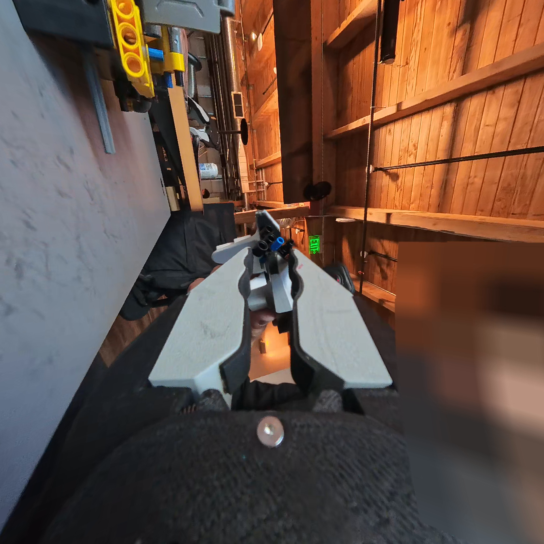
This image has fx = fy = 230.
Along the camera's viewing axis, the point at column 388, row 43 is 243 centimetres out.
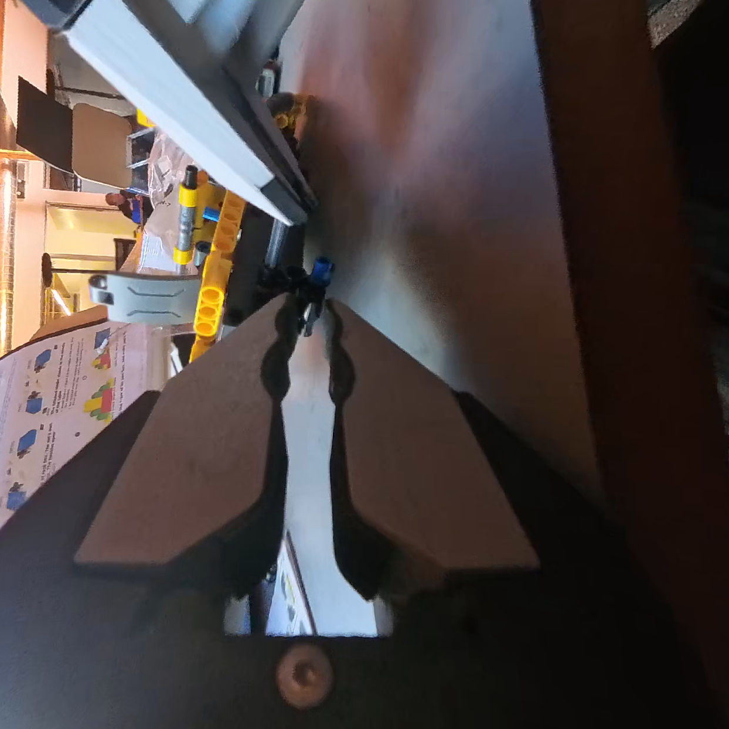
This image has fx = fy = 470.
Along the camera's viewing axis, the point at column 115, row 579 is 6 centimetres out.
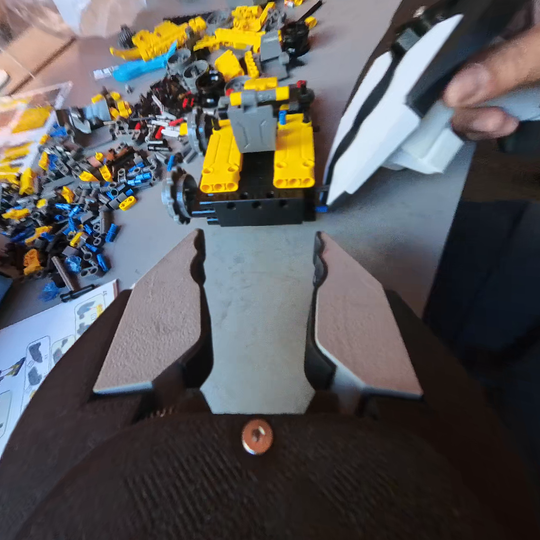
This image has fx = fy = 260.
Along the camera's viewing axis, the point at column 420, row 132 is 15 centimetres out.
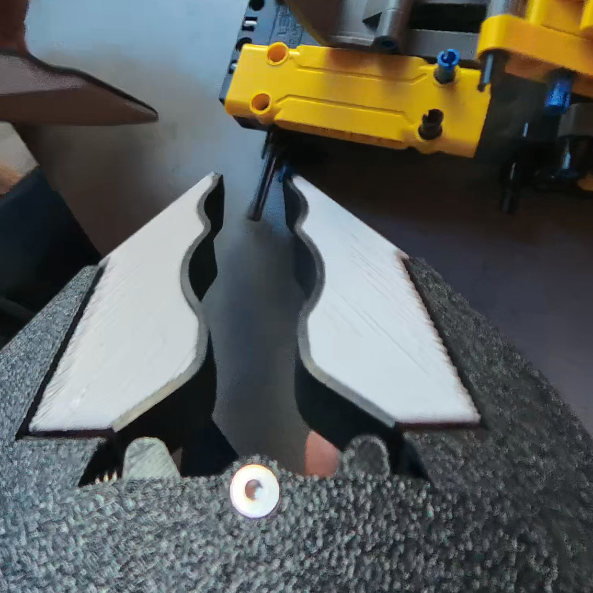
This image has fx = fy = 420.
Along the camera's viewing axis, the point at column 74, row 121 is 13 centimetres out.
